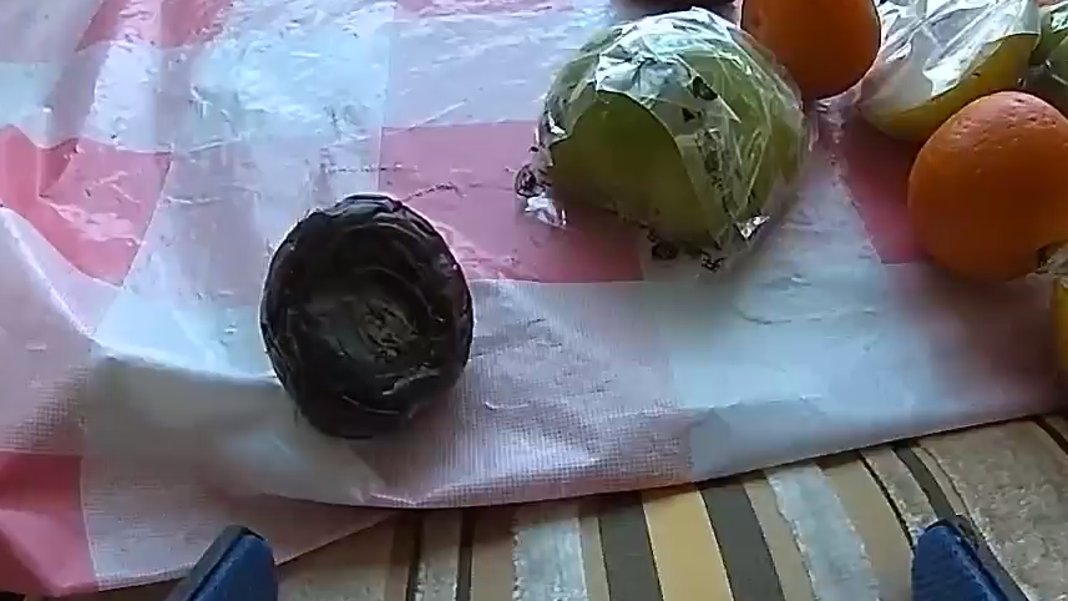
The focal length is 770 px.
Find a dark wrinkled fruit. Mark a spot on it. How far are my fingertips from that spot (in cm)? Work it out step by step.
Where the fingertips would meet: pixel (594, 518), depth ≈ 13.1 cm
Dark wrinkled fruit: pixel (367, 314), depth ≈ 12.3 cm
Forward = object depth - fingertip depth = 12.3 - 13.1 = -0.8 cm
Right of the fingertips ≈ -3.7 cm
Down from the fingertips ≈ -3.5 cm
Straight-line distance = sqrt(forward^2 + right^2 + down^2) = sqrt((-0.8)^2 + (-3.7)^2 + (-3.5)^2) = 5.2 cm
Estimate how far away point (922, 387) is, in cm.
14.6
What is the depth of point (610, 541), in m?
0.12
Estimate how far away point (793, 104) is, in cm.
16.5
